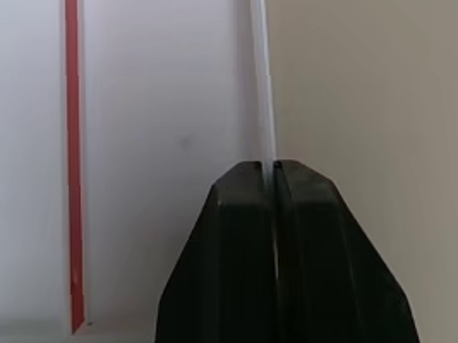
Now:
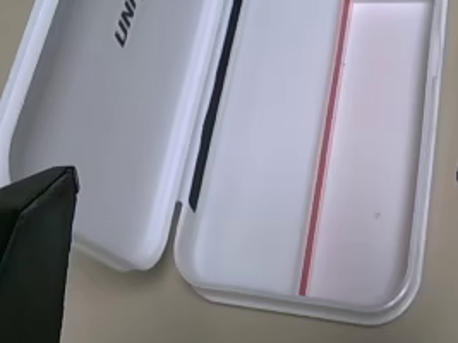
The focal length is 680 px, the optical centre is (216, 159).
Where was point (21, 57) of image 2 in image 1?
out of view
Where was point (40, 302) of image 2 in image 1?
on the gripper
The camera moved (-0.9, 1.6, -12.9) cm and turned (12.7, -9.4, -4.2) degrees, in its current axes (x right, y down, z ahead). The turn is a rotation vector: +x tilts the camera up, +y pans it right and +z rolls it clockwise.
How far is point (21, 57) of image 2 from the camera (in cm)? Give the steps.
Same point in image 1: out of view, so can't triangulate
Depth ≈ 19.0 cm
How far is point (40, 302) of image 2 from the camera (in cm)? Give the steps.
Same point in image 1: it moves with the camera, so can't triangulate
Depth ≈ 10.2 cm
